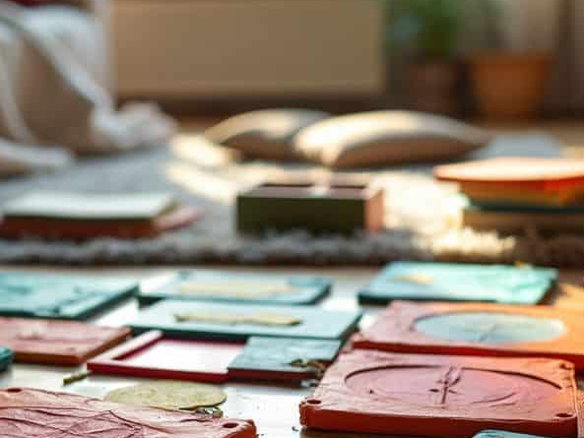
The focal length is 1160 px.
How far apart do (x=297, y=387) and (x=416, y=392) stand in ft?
0.43

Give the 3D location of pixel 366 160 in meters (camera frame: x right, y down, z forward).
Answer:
(0.17, -0.14, 2.75)

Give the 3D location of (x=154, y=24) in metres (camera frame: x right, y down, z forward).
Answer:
(-0.53, -0.75, 4.46)

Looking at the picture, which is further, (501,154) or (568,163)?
(501,154)

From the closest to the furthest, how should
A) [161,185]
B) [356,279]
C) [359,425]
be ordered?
1. [359,425]
2. [356,279]
3. [161,185]

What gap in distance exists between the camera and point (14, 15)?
298 cm

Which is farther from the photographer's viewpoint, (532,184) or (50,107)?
(50,107)

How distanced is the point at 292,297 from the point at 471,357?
1.16ft

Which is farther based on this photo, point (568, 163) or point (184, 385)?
point (568, 163)

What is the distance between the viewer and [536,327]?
1.32 metres

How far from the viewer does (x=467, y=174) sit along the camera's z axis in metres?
1.87

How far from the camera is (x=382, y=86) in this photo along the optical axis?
448cm

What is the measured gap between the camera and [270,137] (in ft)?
9.80

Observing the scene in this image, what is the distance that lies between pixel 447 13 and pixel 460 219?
250cm

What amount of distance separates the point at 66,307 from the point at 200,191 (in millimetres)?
1028

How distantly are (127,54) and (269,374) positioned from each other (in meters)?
3.49

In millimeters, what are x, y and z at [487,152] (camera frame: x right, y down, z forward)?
(510, -175, 3072)

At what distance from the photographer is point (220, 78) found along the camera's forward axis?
14.8 feet

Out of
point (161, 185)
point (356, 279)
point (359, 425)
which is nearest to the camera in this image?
point (359, 425)

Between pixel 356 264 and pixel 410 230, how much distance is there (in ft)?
0.64

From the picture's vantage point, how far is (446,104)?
4.36 m

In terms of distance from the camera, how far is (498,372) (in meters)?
1.14

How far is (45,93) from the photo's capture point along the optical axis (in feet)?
9.85
